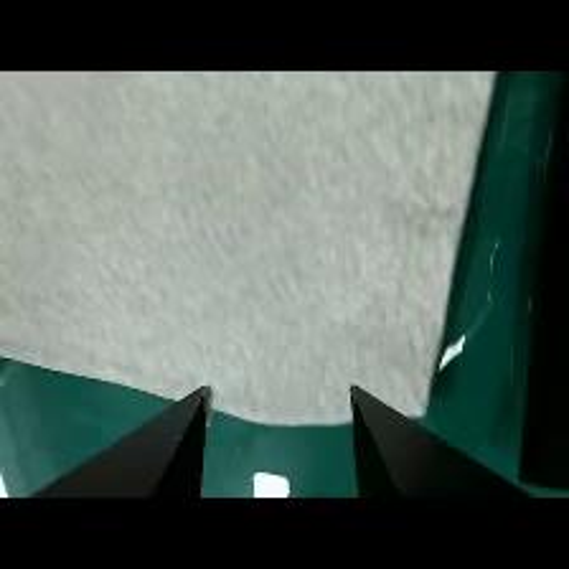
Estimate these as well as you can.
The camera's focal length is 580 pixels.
Camera-to-pixel (367,412) range? 14.4 centimetres
Pixel (501,369) further away than pixel (29,321)? Nope
How far is pixel (405,443) from pixel (501,455)? 17.6 centimetres
Please tell me the depth of pixel (494,171) as seen from the camera. 22.8 centimetres
What's the distance to pixel (405,443) from the camera position? 12.5 centimetres
Pixel (501,455) is how far from the camera? 27.3 centimetres
